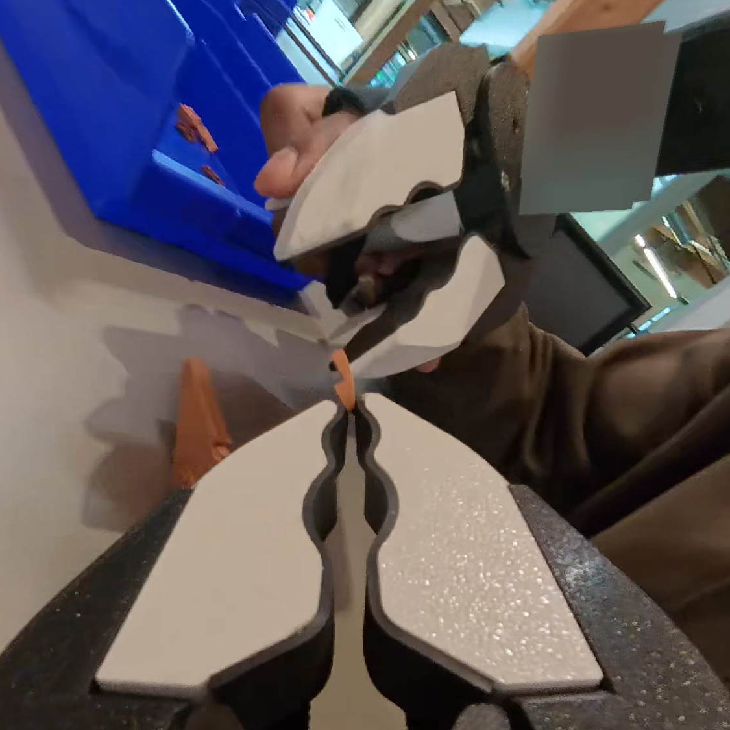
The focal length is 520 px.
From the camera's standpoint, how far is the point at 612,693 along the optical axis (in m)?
0.058

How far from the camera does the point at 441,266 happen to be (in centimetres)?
19.9

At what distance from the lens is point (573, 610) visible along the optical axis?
0.069m

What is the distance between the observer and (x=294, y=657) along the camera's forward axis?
0.063 m

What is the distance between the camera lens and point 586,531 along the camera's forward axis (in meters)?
0.386

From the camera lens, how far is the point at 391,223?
0.761 ft

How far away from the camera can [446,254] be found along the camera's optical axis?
0.201 meters

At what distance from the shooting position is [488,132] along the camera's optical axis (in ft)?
0.671

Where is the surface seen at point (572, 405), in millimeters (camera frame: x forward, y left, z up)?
(400, -156, -35)

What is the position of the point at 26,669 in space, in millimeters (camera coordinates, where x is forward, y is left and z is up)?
(59, 42, -38)

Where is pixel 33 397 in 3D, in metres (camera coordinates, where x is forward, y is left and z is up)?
(0.179, 0.116, -0.013)

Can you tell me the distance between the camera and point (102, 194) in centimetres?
27.3

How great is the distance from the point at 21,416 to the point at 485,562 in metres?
0.163

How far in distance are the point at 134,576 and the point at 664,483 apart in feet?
1.266
